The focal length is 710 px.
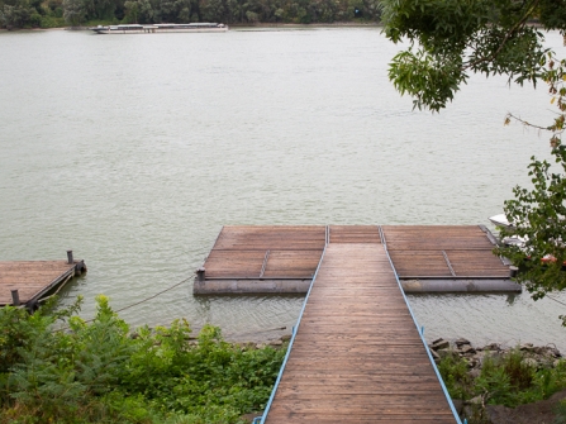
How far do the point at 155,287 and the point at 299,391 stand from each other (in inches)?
421

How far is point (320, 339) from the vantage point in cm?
1049

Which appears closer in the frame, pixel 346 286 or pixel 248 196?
pixel 346 286

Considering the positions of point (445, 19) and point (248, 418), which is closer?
point (445, 19)

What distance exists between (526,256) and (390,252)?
11097mm

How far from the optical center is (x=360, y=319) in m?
11.5

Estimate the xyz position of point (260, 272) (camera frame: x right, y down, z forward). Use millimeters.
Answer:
(-564, 1536, 18055)

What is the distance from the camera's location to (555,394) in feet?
27.2

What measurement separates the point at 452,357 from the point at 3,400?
760 cm

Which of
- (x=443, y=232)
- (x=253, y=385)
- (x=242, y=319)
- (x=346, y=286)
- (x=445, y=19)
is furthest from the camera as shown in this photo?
(x=443, y=232)

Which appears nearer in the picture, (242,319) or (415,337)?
(415,337)

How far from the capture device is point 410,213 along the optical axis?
2488 centimetres

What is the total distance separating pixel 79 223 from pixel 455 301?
536 inches

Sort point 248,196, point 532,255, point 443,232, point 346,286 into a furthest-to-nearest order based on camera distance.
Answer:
point 248,196
point 443,232
point 346,286
point 532,255

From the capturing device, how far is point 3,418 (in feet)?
22.8

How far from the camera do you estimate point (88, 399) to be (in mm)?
8363

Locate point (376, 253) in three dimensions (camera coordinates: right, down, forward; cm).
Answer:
(227, 101, 1712)

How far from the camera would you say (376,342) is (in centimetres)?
1028

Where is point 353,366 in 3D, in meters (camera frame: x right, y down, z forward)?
(0.94, 2.04, 9.34)

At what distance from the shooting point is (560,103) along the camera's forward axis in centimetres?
820

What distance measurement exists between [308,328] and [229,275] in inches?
282

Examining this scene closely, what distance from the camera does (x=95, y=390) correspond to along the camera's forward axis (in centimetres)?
877

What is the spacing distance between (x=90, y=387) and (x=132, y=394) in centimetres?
88
